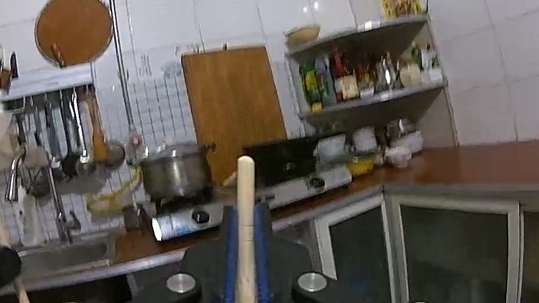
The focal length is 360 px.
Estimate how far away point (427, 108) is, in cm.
158.3
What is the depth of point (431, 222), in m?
1.02
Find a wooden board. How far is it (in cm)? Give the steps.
Position in the image: (230, 85)
Edge pixels: (193, 121), (278, 101)
Size in pixels = sqrt((278 - 193)^2 + (121 - 101)^2) = 87 px
True size: about 42.0 cm
Depth = focal length * true size / size in pixels = 360 * 42.0 / 87 = 173.8 cm
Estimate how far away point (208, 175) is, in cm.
119.8
